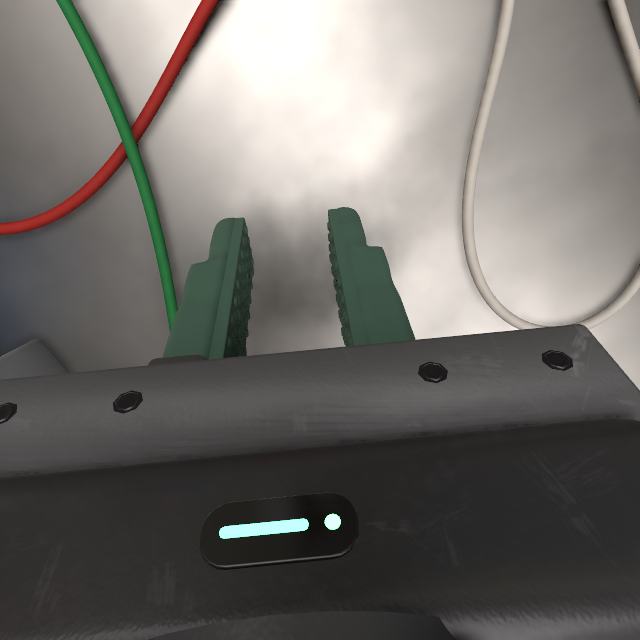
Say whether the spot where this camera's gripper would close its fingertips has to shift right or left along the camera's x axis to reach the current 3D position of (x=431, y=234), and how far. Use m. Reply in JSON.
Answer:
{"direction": "right", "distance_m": 0.072}

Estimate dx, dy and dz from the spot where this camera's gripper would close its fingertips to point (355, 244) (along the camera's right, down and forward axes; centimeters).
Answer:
(2.2, 0.7, -2.8)

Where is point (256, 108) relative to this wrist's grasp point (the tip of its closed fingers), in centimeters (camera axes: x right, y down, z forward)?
(-2.1, -7.7, 6.2)

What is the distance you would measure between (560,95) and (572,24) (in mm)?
32

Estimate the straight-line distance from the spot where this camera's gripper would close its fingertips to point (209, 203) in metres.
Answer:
0.093

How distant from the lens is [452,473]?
58mm

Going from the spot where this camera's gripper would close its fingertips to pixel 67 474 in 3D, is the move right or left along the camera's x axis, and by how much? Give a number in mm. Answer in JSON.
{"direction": "left", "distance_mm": 25}

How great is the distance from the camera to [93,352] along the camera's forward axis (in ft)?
0.833

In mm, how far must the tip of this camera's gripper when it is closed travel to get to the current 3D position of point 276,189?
83

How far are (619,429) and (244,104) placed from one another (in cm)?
21.8

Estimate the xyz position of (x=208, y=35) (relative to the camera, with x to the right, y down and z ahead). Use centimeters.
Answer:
(-5.4, -13.8, 21.4)

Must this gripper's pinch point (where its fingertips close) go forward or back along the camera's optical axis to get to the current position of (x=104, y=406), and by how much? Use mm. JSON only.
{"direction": "back", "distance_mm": 89}

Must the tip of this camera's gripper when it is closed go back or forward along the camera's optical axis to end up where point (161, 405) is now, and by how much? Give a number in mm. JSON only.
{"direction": "back", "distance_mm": 89}

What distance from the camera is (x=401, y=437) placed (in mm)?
66

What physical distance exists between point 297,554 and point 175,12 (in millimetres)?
246

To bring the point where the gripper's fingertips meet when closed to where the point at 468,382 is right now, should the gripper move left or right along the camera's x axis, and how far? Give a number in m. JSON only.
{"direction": "right", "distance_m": 0.035}

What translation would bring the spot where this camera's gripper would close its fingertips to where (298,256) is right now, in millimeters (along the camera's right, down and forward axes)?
(-1, -5, 82)

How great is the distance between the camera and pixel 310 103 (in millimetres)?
223

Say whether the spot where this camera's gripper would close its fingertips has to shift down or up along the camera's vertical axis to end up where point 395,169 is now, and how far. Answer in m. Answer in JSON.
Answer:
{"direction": "up", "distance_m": 0.049}

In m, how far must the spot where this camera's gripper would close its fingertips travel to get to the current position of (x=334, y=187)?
0.086
